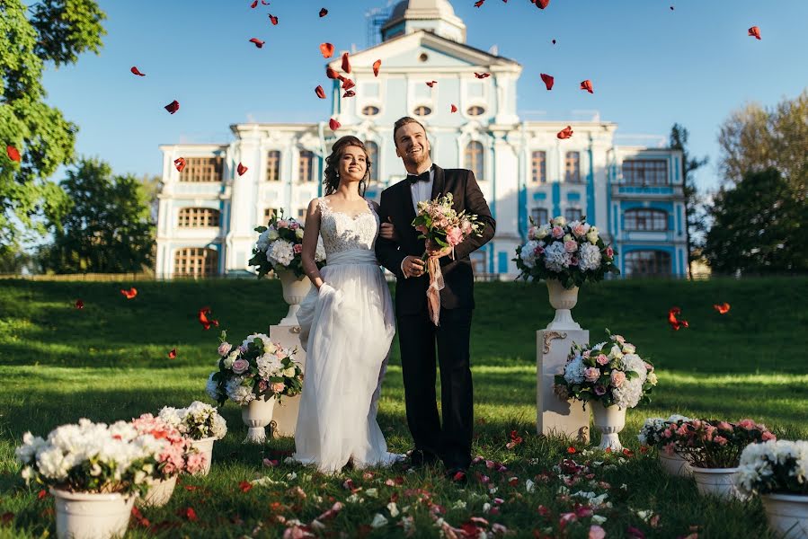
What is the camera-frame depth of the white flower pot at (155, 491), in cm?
352.5
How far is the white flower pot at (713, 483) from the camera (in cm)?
384.2
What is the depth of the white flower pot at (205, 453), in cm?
426.2
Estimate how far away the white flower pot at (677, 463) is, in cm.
428.5
